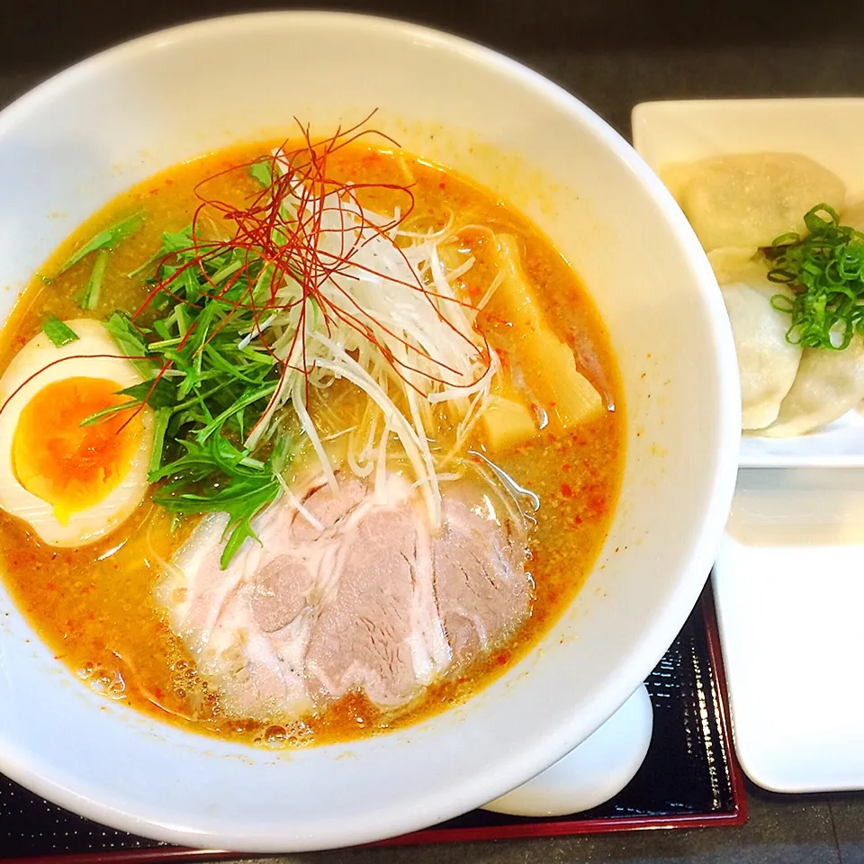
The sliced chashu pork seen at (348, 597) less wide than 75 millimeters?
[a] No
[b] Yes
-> b
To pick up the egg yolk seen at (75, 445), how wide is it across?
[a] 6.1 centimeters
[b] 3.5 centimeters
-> b
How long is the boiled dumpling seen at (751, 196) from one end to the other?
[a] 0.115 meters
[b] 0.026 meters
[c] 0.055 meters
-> c
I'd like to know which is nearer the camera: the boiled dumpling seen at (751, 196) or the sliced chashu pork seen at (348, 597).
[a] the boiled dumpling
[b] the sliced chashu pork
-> b
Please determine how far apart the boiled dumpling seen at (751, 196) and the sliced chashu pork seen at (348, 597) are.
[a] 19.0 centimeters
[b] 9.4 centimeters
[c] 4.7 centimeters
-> a
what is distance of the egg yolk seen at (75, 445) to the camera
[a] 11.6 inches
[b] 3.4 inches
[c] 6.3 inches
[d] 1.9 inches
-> a
